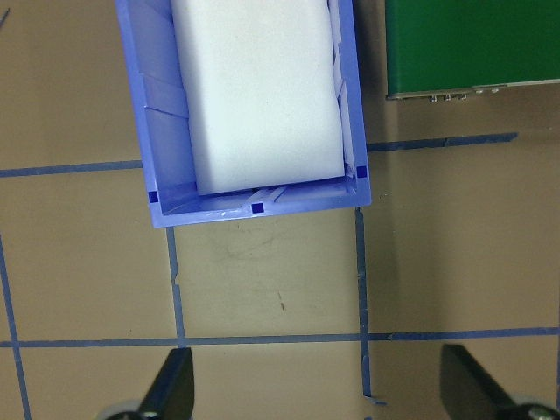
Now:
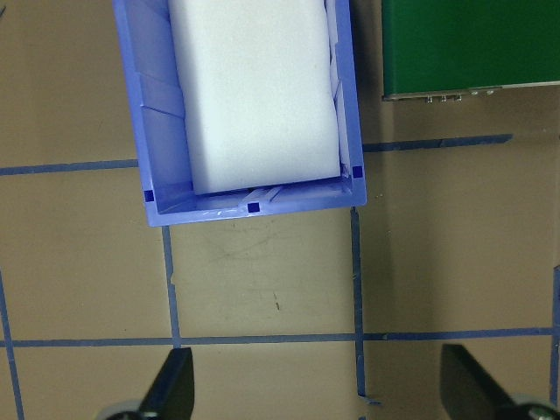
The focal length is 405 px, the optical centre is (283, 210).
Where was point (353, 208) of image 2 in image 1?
[358, 208]
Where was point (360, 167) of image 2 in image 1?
[364, 167]
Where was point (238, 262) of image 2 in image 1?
[242, 262]
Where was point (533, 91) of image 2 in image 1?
[538, 89]
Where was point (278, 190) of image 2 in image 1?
[282, 190]
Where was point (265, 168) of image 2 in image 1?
[269, 168]
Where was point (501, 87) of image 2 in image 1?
[506, 85]
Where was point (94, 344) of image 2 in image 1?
[100, 344]
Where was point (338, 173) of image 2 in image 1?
[342, 173]
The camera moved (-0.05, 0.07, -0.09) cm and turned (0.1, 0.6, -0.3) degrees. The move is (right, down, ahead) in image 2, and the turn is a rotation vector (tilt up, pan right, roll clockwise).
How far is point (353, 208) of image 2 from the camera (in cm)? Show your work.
Same point in image 1: (358, 208)
Lens distortion: small
With the camera's turn undone = (358, 208) rotated by (-0.1, -0.6, 0.3) degrees = (354, 209)
Parallax in x = 354 - 353 = 1 px, too small to triangulate
Depth by eye: about 51.2 cm
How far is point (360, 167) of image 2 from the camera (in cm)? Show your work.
Same point in image 1: (364, 167)
Lens distortion: small
With the camera's turn undone = (364, 167) rotated by (-0.1, -0.6, 0.3) degrees = (360, 168)
Parallax in y = 168 - 167 = 1 px, too small to triangulate
Depth by eye: about 36.3 cm
